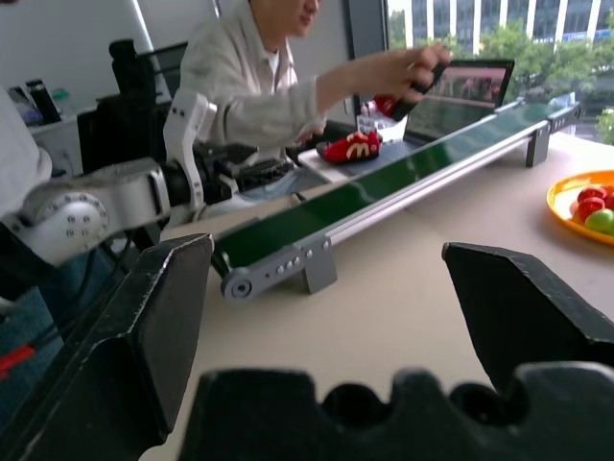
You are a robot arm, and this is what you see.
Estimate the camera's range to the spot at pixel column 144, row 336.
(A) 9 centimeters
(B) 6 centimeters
(B) 6 centimeters
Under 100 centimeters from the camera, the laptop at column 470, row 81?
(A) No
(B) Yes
(B) Yes
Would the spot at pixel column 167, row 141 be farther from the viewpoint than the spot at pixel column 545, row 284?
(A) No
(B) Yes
(B) Yes
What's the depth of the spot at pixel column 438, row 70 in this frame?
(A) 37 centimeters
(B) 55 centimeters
(B) 55 centimeters
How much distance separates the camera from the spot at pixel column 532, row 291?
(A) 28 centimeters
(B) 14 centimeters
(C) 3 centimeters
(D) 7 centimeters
(D) 7 centimeters
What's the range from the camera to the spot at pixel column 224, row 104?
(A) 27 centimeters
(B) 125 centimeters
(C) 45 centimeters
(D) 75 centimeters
(D) 75 centimeters
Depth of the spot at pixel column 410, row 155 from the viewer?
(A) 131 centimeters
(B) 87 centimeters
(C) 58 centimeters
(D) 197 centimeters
(C) 58 centimeters
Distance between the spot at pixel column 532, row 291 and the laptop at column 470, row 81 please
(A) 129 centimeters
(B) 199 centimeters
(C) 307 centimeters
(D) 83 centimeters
(D) 83 centimeters
